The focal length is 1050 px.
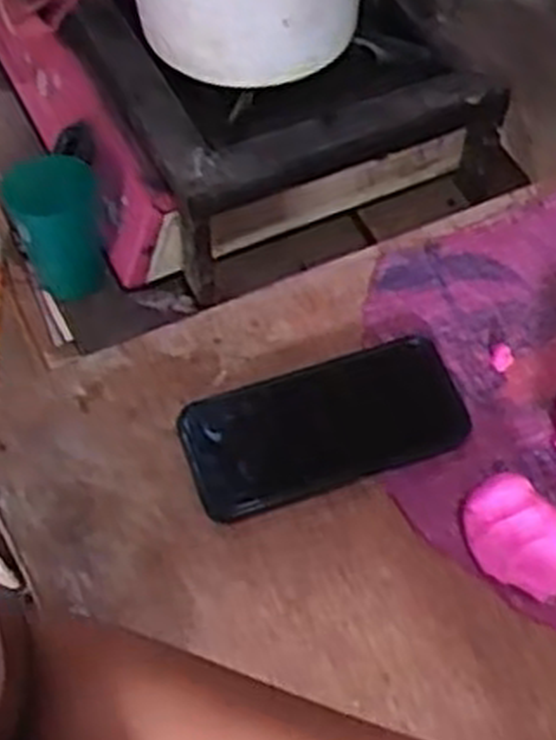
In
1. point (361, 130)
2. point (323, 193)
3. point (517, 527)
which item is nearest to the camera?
point (517, 527)

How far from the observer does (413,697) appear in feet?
1.83

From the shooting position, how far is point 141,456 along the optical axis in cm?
63.7

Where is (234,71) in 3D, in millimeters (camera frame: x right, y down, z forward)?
(-36, -255, 916)

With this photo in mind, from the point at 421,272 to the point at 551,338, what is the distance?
97mm

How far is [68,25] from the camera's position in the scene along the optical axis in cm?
97.4

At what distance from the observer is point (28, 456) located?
640 mm

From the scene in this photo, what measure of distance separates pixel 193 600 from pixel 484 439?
0.20 meters

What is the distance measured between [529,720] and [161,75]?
65.3cm

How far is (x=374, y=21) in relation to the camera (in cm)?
102.8

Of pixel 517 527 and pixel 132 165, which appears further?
pixel 132 165

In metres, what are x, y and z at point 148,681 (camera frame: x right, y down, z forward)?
(-0.054, 0.131, 0.438)

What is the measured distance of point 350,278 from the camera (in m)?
0.70

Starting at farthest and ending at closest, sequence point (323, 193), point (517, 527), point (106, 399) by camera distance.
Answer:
point (323, 193) > point (106, 399) > point (517, 527)

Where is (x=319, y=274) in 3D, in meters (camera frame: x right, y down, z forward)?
(0.028, -0.063, 0.705)

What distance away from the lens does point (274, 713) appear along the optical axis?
0.44 m

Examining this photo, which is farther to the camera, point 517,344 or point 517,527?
point 517,344

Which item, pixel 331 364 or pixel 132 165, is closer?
pixel 331 364

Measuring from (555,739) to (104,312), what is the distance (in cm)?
60.4

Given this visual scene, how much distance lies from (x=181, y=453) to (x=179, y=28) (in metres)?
0.43

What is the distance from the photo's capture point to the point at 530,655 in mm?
572

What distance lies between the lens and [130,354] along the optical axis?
0.68 metres

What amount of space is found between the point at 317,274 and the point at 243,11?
0.896ft
